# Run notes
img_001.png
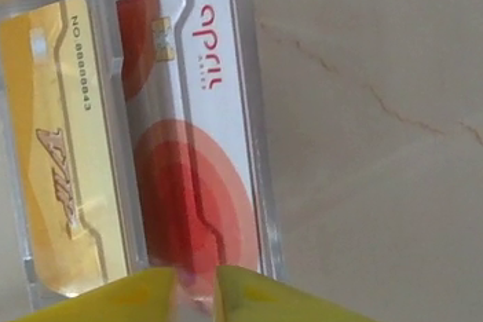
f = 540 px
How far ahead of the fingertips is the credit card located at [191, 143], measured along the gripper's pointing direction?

4.7 cm

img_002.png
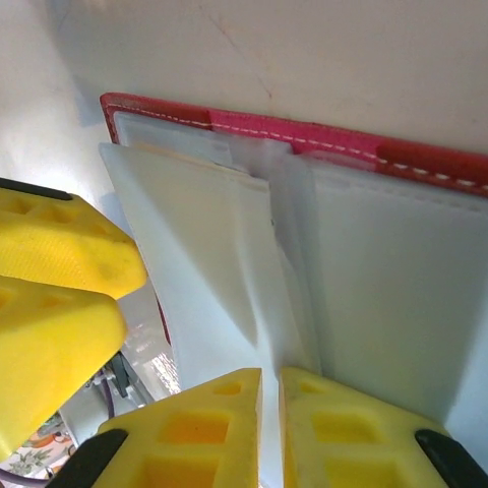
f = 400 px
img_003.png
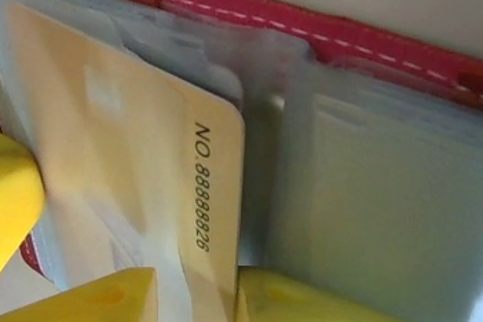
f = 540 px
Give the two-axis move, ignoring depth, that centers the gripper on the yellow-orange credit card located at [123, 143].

1.3 cm to the left; 2.4 cm up

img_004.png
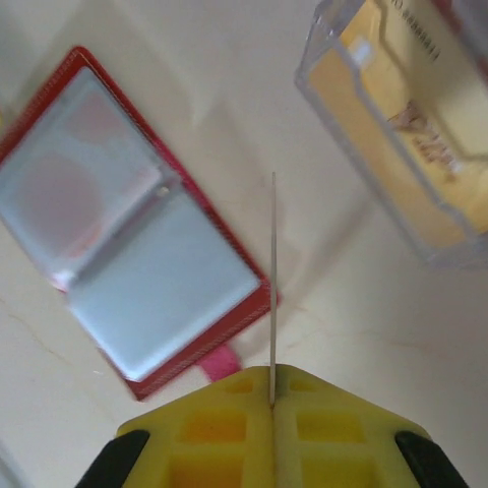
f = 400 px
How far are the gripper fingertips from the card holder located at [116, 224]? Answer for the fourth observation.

13.6 cm

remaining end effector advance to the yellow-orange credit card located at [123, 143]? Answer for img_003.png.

1.1 cm

